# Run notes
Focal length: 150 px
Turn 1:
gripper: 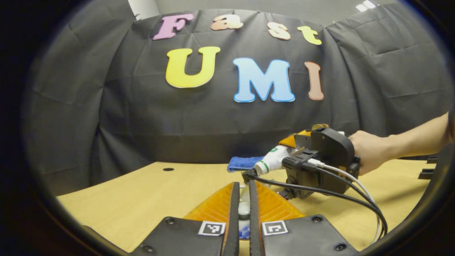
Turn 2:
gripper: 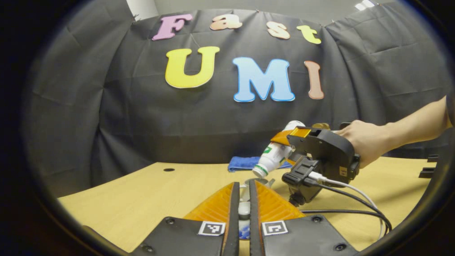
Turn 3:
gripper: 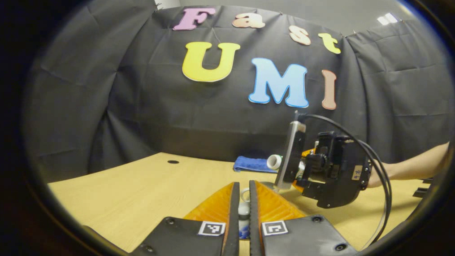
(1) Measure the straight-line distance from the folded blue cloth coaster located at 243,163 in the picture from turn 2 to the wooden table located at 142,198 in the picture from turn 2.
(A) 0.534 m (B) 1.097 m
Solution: (A)
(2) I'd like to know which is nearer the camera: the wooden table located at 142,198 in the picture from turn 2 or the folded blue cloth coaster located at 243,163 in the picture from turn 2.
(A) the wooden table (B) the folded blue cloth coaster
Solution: (A)
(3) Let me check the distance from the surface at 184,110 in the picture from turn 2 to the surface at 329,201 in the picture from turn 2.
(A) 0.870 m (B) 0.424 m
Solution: (A)
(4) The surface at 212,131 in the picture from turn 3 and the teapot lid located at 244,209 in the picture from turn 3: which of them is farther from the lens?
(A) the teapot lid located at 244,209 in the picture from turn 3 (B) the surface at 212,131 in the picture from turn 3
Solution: (B)
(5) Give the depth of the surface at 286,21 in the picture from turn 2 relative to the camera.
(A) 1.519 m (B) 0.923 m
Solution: (B)
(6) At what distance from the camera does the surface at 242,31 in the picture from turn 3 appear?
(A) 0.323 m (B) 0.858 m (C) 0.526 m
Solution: (B)
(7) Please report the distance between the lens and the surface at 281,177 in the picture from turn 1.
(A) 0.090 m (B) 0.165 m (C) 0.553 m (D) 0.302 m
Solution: (C)
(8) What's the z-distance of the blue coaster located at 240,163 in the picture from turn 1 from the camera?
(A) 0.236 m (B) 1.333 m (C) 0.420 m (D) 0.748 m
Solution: (D)
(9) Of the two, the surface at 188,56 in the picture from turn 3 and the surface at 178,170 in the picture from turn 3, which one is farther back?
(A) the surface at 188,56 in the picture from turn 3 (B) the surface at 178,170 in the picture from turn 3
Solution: (A)
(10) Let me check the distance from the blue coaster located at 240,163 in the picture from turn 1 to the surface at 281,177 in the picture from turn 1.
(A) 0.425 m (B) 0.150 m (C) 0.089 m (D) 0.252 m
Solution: (D)
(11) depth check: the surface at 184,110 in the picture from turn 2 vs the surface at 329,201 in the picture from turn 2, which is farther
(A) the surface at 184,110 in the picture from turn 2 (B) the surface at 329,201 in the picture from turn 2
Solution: (A)
